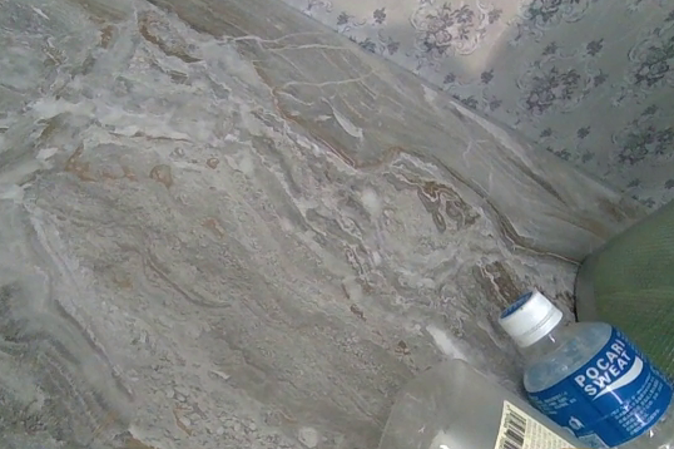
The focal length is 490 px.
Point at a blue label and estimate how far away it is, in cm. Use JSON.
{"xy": [618, 394], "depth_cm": 25.9}
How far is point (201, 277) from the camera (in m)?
0.26
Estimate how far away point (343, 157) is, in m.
0.35
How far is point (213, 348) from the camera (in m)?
0.25
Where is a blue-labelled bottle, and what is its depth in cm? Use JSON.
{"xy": [590, 381], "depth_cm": 26.3}
